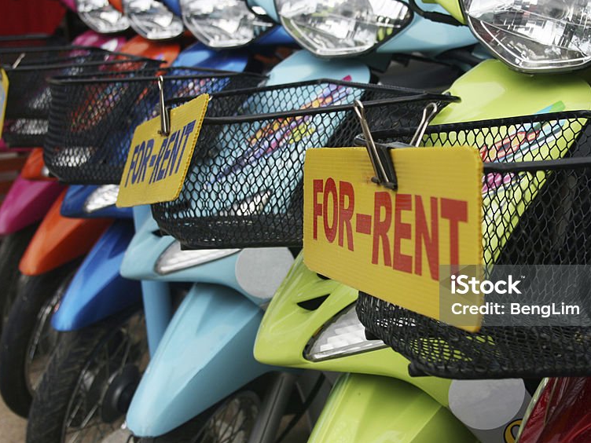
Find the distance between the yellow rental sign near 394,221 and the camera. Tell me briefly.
1.37 meters from the camera.
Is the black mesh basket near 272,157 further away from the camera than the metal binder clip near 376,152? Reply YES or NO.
YES
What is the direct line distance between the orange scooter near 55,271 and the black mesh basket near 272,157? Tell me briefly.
It's about 1.27 meters.
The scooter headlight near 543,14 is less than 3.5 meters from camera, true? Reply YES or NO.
YES
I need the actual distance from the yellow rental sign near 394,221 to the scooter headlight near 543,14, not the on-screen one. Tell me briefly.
Around 0.41 meters.
